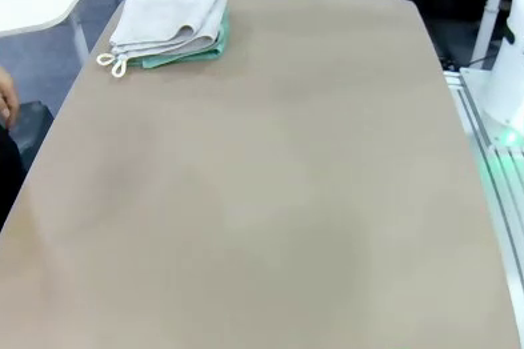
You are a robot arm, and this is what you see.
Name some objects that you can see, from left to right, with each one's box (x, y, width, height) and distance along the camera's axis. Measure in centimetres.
1. black chair: [9, 101, 44, 70], 143.2 cm
2. green folded towel: [139, 9, 90, 60], 75.6 cm

